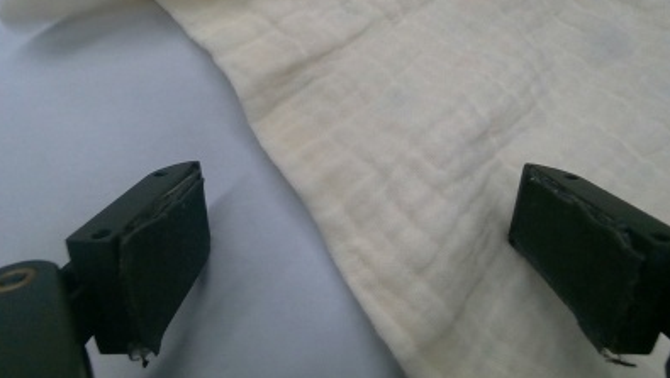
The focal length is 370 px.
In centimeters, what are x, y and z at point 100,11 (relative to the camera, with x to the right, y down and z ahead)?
(-8.9, -6.8, 13.9)

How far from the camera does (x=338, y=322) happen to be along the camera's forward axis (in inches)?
3.61

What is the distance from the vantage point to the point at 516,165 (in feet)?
0.340

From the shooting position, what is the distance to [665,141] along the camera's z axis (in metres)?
0.107

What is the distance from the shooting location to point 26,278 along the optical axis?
0.060 metres

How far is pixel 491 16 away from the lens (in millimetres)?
135

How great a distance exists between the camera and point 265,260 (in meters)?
0.098

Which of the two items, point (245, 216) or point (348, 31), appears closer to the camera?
point (245, 216)

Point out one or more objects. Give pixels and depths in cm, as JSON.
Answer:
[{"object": "cloth", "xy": [418, 124], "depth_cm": 10.5}, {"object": "mat", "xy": [363, 151], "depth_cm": 10.0}]

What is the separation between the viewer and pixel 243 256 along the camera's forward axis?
98mm

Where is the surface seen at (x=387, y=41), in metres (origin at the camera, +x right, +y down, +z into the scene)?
(0.018, -0.049, 0.123)

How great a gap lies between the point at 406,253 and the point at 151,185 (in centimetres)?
5.9

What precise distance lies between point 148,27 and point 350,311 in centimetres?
11.7

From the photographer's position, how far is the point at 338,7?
128 millimetres

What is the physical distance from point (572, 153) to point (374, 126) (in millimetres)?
58

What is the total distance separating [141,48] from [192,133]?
0.041m

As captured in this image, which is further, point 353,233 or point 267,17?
point 267,17
